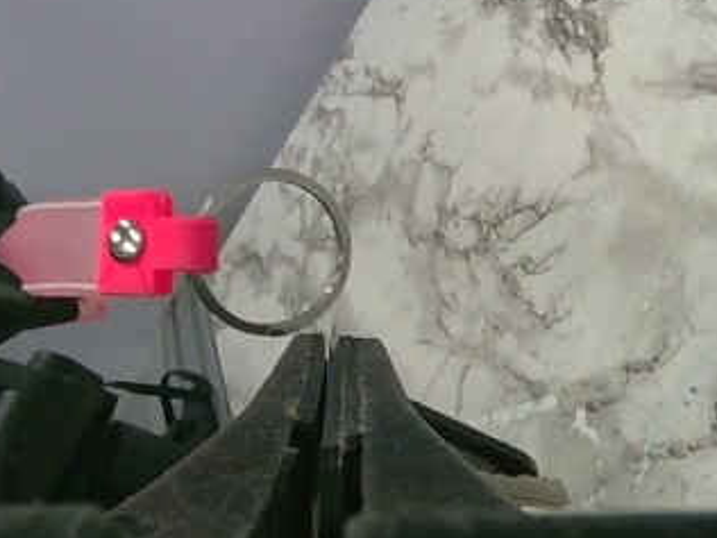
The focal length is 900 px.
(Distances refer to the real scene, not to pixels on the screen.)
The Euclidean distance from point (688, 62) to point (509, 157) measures 4.0in.
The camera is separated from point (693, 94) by 12.5in.
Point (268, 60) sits 29.3in from the camera.
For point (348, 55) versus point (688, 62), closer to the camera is point (688, 62).
